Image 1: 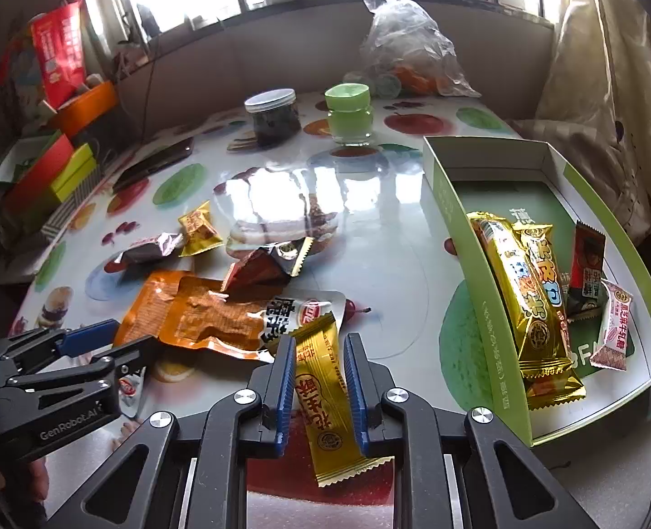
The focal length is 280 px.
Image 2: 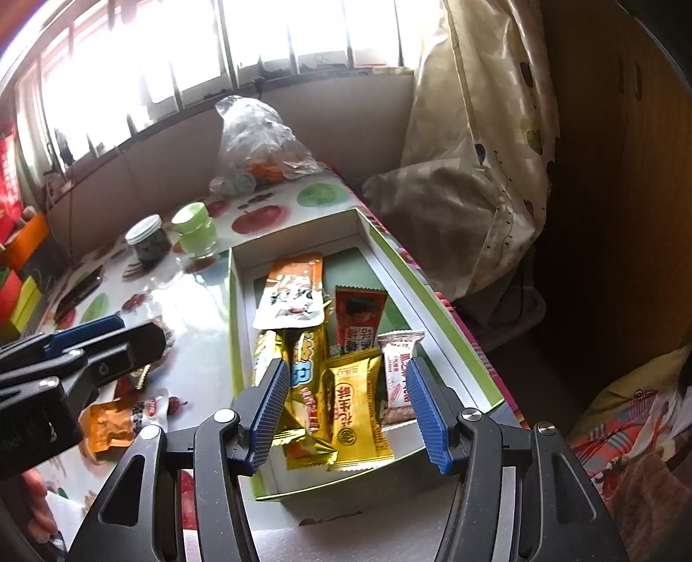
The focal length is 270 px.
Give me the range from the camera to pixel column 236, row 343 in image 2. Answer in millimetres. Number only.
186
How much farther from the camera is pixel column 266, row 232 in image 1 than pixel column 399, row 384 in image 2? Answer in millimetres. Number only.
66
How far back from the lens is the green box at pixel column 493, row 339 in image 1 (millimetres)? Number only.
120
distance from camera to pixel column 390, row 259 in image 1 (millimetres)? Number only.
186
